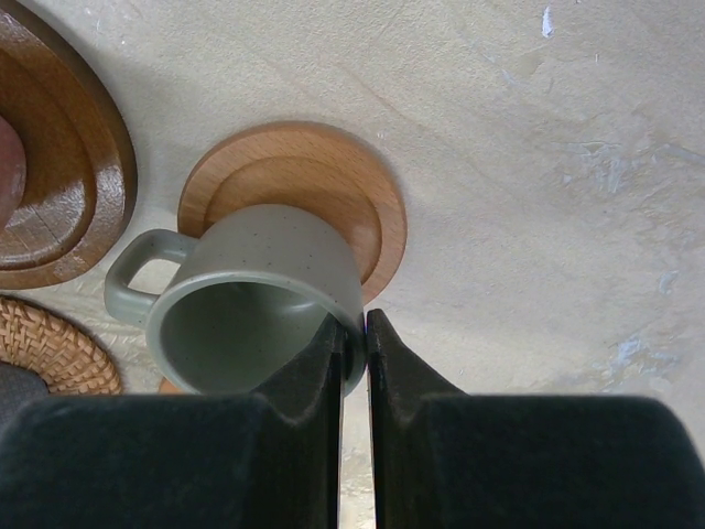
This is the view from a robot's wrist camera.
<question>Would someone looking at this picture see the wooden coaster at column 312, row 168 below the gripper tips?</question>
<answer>no</answer>
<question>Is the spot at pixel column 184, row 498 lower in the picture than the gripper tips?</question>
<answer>yes</answer>
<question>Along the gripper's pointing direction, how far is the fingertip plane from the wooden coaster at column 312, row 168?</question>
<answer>4.5 cm</answer>
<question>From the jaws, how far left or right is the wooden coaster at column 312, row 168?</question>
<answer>1.6 cm left</answer>
